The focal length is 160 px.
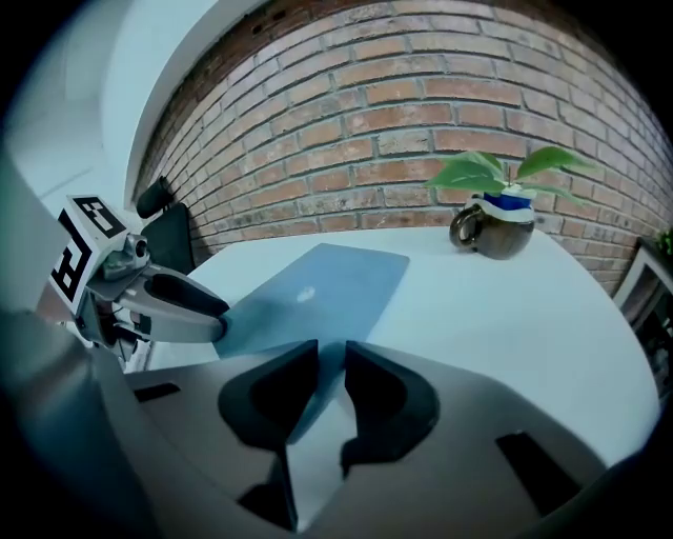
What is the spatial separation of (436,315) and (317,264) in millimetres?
166

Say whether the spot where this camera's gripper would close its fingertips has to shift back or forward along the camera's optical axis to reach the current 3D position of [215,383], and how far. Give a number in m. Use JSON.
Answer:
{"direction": "back", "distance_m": 0.061}

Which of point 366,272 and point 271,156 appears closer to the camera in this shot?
point 366,272

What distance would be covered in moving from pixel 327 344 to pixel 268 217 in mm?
493

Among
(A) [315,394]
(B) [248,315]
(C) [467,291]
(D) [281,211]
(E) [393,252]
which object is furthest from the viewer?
(D) [281,211]

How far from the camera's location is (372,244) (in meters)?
0.253

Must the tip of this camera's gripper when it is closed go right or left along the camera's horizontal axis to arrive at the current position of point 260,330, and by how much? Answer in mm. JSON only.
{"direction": "left", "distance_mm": 66}

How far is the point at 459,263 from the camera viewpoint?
0.553 feet

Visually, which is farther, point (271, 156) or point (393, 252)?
point (271, 156)

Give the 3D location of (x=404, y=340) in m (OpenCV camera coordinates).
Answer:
(0.056, 0.060, 0.114)

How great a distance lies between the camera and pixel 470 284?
0.453 ft

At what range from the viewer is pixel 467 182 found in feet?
0.386

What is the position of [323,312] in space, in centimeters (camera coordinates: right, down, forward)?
(-1.1, 4.7, 15.6)

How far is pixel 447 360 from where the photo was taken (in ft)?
0.296

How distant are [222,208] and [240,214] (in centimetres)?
11.2

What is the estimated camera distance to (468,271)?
0.154 metres

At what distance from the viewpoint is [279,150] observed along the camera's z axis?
1.207 feet

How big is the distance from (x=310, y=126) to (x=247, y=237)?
1.545 ft

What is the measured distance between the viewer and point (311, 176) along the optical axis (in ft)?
1.268

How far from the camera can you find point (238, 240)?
2.081 ft

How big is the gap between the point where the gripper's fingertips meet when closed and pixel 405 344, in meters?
0.063

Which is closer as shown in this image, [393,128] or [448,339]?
[448,339]

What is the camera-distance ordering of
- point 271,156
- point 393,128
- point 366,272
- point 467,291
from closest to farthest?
1. point 467,291
2. point 366,272
3. point 393,128
4. point 271,156

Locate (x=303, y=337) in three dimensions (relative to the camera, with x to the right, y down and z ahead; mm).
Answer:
(-28, 65, 135)

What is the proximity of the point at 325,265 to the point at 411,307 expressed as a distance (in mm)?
129

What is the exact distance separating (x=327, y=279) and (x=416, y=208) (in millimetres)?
299

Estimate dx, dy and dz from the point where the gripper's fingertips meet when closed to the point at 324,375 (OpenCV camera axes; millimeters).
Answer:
(-1, 32, 2)
